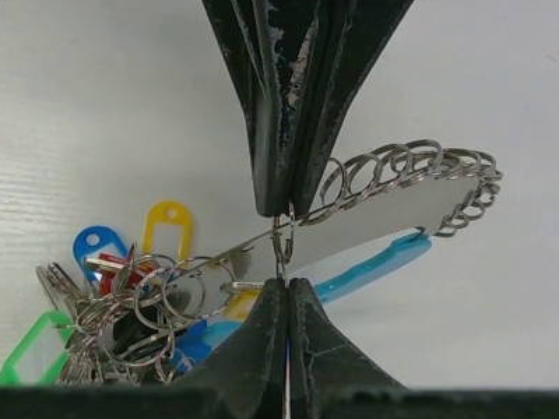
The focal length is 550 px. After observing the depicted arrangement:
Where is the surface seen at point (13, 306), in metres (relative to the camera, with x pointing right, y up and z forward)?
(-0.116, -0.043, 0.240)

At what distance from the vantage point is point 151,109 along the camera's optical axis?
11.26 inches

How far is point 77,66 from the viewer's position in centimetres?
27.7

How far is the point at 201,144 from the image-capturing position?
292 mm

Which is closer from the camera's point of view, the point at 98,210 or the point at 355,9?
the point at 355,9

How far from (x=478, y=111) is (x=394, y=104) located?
71 mm

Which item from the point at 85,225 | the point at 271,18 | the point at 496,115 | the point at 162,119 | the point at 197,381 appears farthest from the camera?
the point at 496,115

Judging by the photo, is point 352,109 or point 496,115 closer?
point 352,109

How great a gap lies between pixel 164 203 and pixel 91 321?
102 mm

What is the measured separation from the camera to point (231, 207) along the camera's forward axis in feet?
0.949

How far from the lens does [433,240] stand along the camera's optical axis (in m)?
0.336

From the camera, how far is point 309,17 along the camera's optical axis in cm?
10.9

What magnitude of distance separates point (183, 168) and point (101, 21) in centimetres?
8.7

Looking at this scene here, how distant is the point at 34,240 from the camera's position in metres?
0.249

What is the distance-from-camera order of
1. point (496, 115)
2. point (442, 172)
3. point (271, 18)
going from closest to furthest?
1. point (271, 18)
2. point (442, 172)
3. point (496, 115)

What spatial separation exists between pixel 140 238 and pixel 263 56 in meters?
0.172

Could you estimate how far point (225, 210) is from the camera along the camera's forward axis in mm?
288

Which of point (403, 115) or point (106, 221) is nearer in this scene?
point (106, 221)

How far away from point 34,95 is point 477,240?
10.65 inches

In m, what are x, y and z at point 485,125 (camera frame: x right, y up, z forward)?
(0.144, 0.059, 0.377)

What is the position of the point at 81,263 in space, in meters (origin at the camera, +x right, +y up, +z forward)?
(-0.090, -0.025, 0.250)

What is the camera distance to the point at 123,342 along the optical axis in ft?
0.605

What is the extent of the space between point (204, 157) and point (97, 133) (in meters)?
0.055
